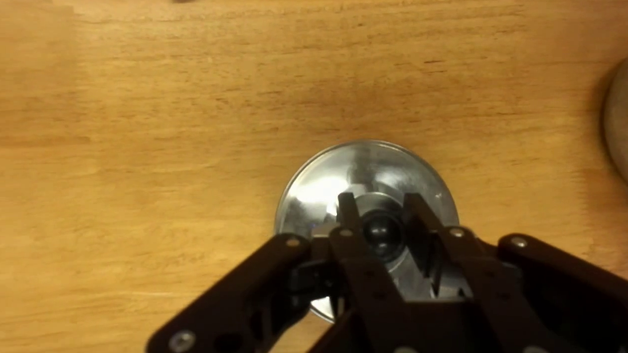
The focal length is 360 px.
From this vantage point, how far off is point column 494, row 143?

21.3 centimeters

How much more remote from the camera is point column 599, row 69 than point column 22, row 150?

3.3 centimeters

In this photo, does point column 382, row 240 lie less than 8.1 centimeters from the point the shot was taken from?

No

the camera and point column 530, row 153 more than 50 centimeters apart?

No

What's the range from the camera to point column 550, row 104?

21.9 centimeters

